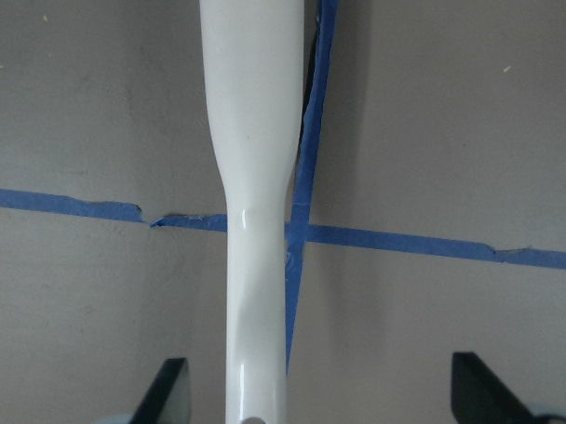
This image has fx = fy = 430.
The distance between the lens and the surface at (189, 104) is 21.5 cm.
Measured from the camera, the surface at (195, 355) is 25.1 cm away.
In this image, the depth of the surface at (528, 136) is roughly 21.9 cm.
